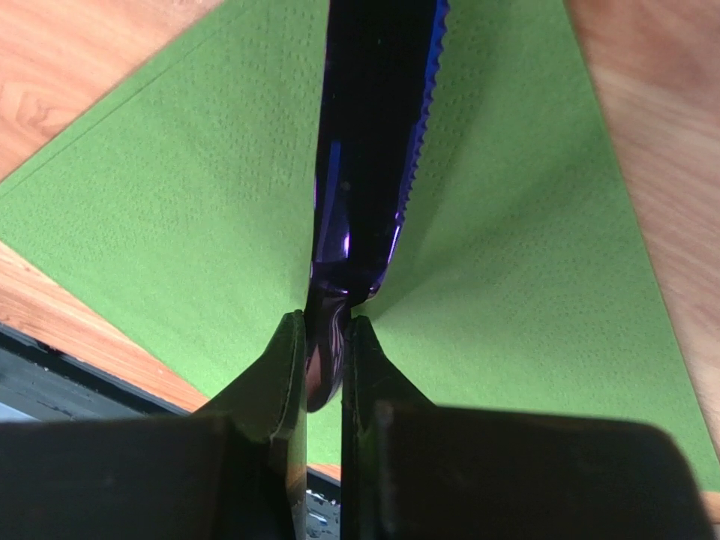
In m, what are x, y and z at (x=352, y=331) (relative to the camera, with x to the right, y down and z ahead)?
(-0.002, 0.016, 0.129)

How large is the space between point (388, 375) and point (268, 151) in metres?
0.059

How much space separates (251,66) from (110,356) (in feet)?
0.654

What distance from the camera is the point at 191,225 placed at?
14.3 cm

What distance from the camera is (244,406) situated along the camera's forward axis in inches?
3.09

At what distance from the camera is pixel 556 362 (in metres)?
0.147

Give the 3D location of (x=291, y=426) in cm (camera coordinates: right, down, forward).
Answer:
(-1.3, 2.9, 8.7)

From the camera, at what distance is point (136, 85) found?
0.359 ft

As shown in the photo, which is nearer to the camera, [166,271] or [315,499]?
[166,271]

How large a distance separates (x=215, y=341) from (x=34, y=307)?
10.5cm

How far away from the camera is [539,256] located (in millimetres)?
118

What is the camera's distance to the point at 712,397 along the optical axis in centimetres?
14.1

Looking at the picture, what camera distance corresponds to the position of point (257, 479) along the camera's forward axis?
54 millimetres

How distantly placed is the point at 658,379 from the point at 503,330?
0.044 metres

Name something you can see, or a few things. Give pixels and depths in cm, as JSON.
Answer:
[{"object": "blue-purple knife", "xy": [373, 135], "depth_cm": 9.0}]

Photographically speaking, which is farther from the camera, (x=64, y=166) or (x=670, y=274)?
(x=64, y=166)

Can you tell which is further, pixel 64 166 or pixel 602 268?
pixel 64 166

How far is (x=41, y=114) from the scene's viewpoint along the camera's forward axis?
0.125 metres
